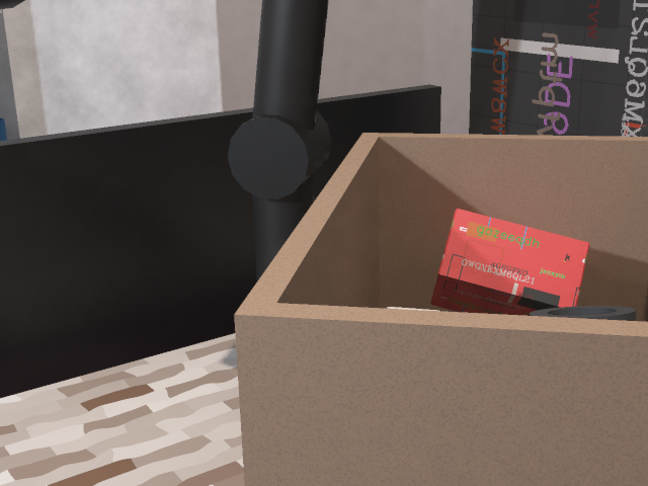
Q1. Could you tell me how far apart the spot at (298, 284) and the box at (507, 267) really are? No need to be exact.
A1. About 189 mm

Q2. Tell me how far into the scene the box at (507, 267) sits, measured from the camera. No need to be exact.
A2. About 490 mm

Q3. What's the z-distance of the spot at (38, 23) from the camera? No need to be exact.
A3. About 1312 mm

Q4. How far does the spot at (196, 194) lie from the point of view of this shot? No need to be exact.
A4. About 835 mm

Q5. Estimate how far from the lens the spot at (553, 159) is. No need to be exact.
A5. About 546 mm

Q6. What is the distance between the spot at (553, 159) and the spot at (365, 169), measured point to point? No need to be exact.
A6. About 125 mm

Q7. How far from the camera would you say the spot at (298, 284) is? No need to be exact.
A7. About 338 mm

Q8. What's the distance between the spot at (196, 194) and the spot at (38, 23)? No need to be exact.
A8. About 630 mm

